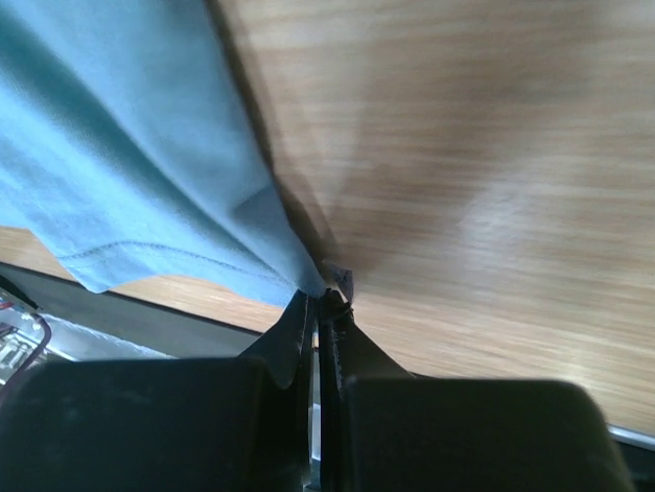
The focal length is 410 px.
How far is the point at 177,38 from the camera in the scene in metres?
0.081

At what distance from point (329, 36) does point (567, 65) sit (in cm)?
3.9

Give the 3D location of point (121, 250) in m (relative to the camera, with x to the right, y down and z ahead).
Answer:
(-0.093, 0.002, 0.183)

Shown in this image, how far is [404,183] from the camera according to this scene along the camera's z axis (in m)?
0.095

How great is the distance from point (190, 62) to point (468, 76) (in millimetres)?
56

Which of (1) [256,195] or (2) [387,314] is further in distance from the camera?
(2) [387,314]

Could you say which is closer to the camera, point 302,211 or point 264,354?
point 264,354

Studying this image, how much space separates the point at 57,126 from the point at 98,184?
1.21 inches

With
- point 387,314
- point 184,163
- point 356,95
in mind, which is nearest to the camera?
point 356,95

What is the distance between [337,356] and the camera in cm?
8.2

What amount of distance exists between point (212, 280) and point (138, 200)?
0.054 metres

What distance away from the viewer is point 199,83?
0.089m

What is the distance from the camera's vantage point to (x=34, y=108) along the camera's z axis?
109mm

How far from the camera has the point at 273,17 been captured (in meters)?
0.073

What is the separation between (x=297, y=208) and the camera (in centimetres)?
11.9

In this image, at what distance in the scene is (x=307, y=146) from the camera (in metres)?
0.097

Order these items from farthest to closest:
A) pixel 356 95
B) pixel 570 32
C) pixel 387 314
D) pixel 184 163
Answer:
pixel 387 314, pixel 184 163, pixel 356 95, pixel 570 32

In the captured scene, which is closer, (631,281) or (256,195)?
(631,281)

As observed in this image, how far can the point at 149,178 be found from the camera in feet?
0.410

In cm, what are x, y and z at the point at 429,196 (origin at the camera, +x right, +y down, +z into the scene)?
(2.4, -1.2, 9.6)

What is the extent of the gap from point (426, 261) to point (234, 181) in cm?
5.9

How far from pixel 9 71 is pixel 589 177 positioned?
135mm

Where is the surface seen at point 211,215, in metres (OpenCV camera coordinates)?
(-0.037, -0.010, 0.129)
